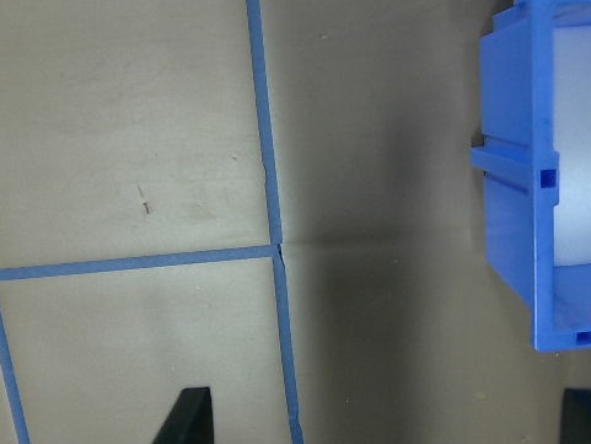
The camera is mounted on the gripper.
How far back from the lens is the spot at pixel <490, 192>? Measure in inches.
approx. 16.7 in
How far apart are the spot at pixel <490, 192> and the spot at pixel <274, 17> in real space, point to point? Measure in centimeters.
approx. 20.9 cm
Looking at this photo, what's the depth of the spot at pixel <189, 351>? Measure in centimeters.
approx. 48.2 cm
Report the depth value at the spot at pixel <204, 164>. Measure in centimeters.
approx. 45.0 cm
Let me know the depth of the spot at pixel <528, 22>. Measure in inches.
approx. 12.4 in
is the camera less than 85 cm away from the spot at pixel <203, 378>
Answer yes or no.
yes
